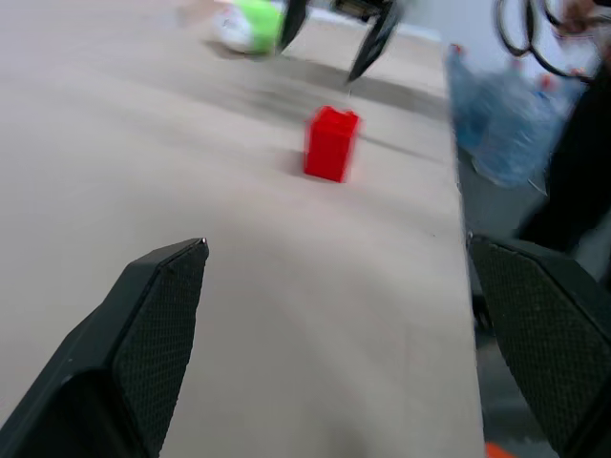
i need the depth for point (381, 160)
The depth is 29.5 cm.
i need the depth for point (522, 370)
The depth is 7.7 cm.
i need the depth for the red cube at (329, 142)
The depth is 24.6 cm.
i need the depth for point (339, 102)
The depth is 36.7 cm.
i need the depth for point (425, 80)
The depth is 45.4 cm.
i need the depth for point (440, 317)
The depth is 18.6 cm.
